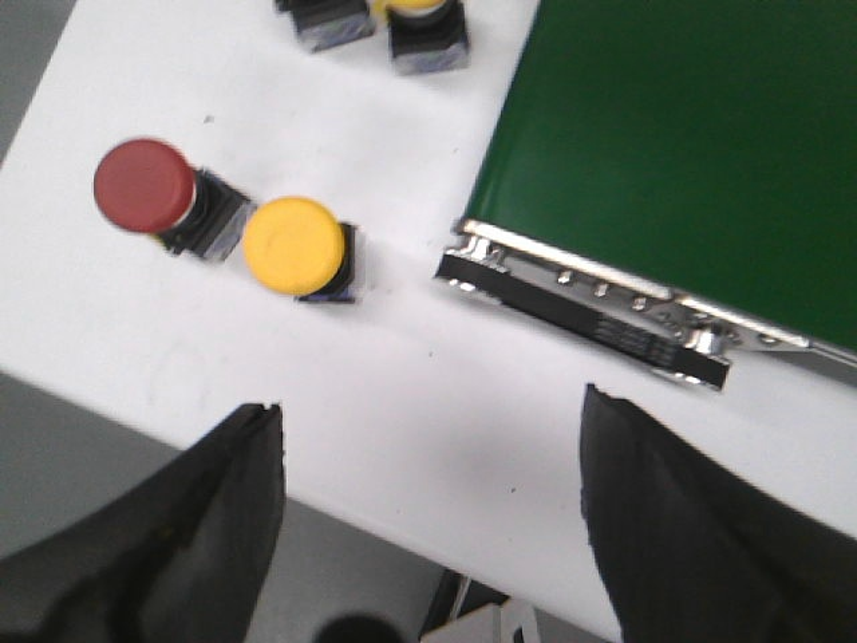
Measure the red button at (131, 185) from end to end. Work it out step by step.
Physical size ≈ 3.8 cm
Endpoints: (94, 185), (193, 185)
Apparent size = 193 − 94 = 99 px
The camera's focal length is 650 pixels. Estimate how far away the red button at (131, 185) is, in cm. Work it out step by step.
Depth = focal length × physical size ÷ apparent size = 650 × 3.8 ÷ 99 = 24.9 cm
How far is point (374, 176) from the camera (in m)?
0.320
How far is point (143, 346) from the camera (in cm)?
32.1
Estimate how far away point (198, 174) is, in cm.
27.8
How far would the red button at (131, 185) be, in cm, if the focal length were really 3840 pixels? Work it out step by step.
Depth = focal length × physical size ÷ apparent size = 3840 × 3.8 ÷ 99 = 147.4 cm
